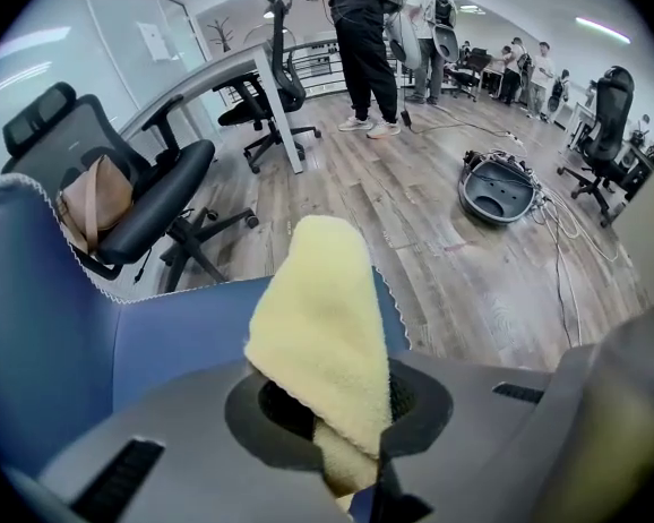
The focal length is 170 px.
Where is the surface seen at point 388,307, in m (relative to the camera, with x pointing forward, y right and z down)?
(0.121, 0.046, 0.034)

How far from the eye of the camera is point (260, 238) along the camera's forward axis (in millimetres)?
744

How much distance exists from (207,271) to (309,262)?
0.664 m

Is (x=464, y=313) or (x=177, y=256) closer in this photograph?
(x=464, y=313)

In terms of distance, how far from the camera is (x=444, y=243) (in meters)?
0.569

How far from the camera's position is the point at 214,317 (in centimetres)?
14.5

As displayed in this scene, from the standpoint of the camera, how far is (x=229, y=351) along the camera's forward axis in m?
0.125

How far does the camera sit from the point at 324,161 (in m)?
0.986

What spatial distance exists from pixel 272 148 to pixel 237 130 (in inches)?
57.23

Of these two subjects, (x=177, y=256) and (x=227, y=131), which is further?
(x=227, y=131)

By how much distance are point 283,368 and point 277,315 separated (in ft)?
0.081

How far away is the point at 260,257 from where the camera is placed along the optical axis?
0.689 m

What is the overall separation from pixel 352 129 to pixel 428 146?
0.626 metres

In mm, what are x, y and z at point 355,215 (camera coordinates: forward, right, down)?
(710, 123, -196)

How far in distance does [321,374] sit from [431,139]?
1.512m

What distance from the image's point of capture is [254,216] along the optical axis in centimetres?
76.2

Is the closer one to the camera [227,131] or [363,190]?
[363,190]

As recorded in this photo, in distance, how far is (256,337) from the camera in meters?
0.075

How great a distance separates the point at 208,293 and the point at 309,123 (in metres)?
1.919

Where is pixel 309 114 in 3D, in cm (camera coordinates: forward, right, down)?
(164.9, -21.3, -173.7)

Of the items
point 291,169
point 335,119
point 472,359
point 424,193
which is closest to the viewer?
point 472,359

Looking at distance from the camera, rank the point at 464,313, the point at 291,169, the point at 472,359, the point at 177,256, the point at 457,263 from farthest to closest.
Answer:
1. the point at 291,169
2. the point at 177,256
3. the point at 457,263
4. the point at 464,313
5. the point at 472,359

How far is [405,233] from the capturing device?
620 mm
